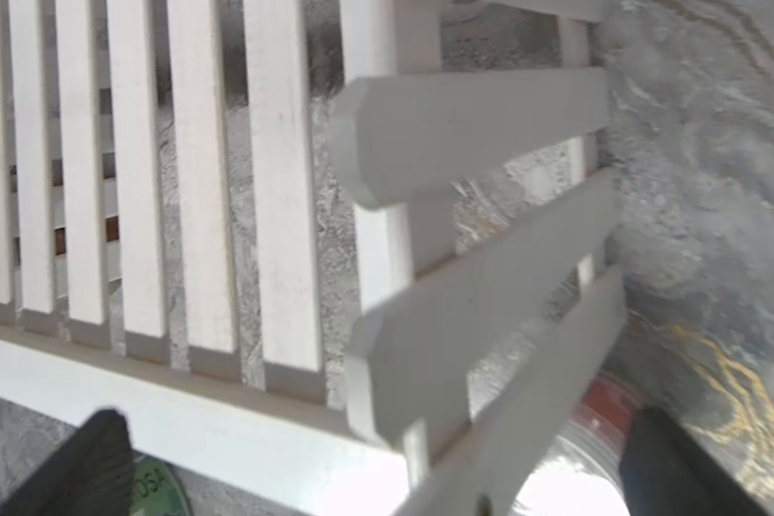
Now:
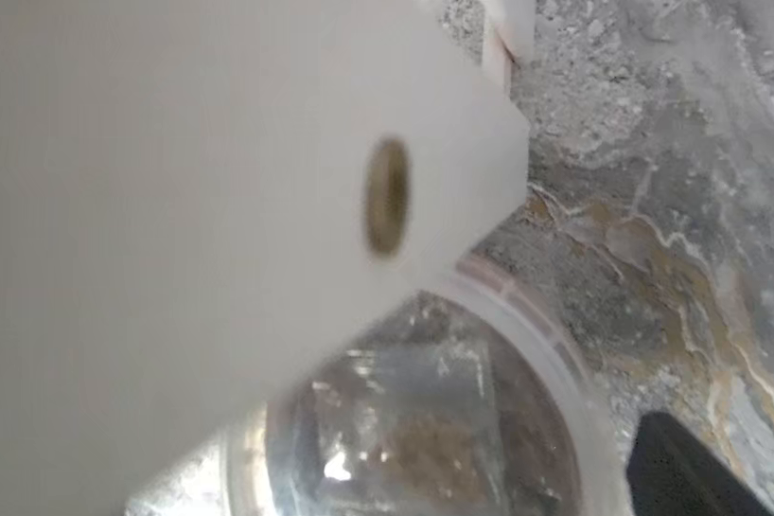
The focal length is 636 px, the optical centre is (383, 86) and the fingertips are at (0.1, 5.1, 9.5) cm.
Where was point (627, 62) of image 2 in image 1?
[686, 224]
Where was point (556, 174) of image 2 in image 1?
[645, 303]
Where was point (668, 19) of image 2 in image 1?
[712, 194]
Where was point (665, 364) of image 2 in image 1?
[738, 433]
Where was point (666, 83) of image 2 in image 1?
[716, 240]
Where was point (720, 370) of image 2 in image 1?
out of view
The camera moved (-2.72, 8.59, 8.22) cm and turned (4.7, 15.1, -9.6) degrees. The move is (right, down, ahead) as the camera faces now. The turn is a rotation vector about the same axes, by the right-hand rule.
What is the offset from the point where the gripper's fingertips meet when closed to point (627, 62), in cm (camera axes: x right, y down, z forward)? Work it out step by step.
Same point in image 1: (686, 224)
Lens distortion: small
Without the rotation = (686, 224) rotated by (-4.7, -15.1, 9.6) degrees = (475, 299)
Parallax in y = 299 - 62 = 237 px
Pixels from centre = 299 - 86 = 213 px
Depth = (focal length * move down - pixels from centre * move ahead) / parallax = (636 * 8.59 - 213 * 8.22) / 237 = (5463.24 - 1750.86) / 237 = 3712.38 / 237 = 15.7 cm
Right of the camera = (x - centre x) * depth / focal length = (627 - 383) * 15.7 / 636 = 6.0 cm
Down from the camera = (y - centre y) * depth / focal length = (62 - 86) * 15.7 / 636 = -0.6 cm
From the fingertips = (right, down, depth) - fingertips = (6.0, -0.6, 15.7) - (0.1, 5.1, 9.5) = (5.9, -5.7, 6.2) cm
Would the fingertips close on that exact spot? no
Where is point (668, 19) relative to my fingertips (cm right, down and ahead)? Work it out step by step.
Same point in image 1: (712, 194)
Lens distortion: small
Without the rotation = (712, 194) rotated by (-4.7, -15.1, 9.6) degrees = (501, 273)
Parallax in y = 273 - 19 = 254 px
Pixels from centre = 273 - 86 = 187 px
Depth = (focal length * move down - pixels from centre * move ahead) / parallax = (636 * 8.59 - 187 * 8.22) / 254 = (5463.24 - 1537.14) / 254 = 3926.1 / 254 = 15.5 cm
Right of the camera = (x - centre x) * depth / focal length = (668 - 383) * 15.5 / 636 = 6.9 cm
Down from the camera = (y - centre y) * depth / focal length = (19 - 86) * 15.5 / 636 = -1.6 cm
From the fingertips = (right, down, depth) - fingertips = (6.9, -1.6, 15.5) - (0.1, 5.1, 9.5) = (6.8, -6.7, 6.0) cm
Would the fingertips close on that exact spot? no
